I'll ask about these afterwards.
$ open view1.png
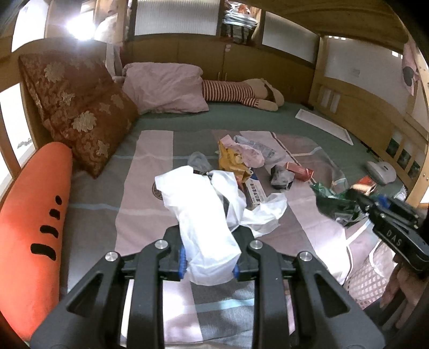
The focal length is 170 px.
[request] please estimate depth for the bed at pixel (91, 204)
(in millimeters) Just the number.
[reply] 313
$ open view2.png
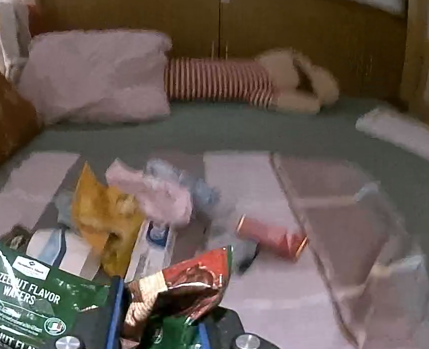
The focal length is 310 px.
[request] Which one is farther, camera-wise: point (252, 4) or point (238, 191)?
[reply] point (252, 4)
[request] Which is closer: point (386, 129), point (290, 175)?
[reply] point (290, 175)
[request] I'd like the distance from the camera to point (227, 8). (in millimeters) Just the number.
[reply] 1286
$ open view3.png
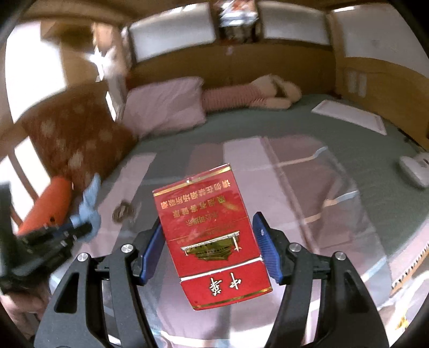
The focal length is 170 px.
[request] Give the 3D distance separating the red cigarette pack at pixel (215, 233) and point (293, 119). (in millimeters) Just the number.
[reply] 827
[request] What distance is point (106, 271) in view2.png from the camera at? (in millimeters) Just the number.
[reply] 357
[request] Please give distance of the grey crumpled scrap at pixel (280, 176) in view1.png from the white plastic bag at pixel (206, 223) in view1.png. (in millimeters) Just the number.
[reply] 377
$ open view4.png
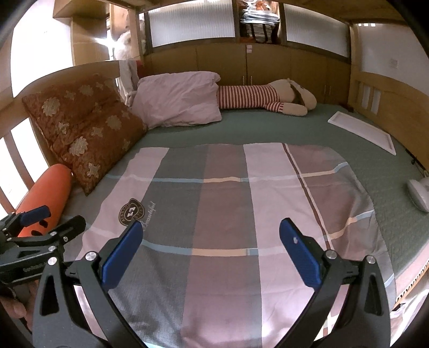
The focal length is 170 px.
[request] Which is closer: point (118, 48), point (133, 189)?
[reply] point (133, 189)
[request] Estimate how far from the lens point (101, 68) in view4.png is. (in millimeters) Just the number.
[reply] 601
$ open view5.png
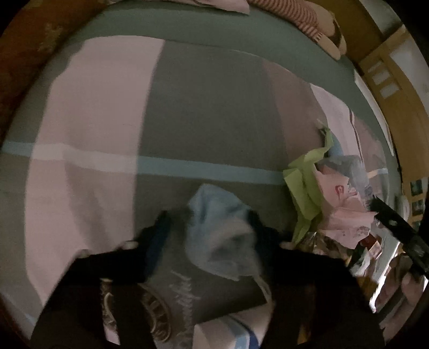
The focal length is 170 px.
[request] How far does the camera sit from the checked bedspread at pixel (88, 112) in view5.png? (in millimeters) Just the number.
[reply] 119
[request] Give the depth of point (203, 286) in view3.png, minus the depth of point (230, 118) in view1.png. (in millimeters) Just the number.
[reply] -717
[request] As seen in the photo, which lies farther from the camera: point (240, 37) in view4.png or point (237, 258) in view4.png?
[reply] point (240, 37) in view4.png
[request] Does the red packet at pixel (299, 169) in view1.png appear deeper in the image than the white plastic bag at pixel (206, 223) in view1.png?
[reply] Yes
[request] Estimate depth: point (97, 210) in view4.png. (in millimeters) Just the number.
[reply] 370
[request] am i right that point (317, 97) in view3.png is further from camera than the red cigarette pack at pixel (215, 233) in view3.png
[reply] Yes
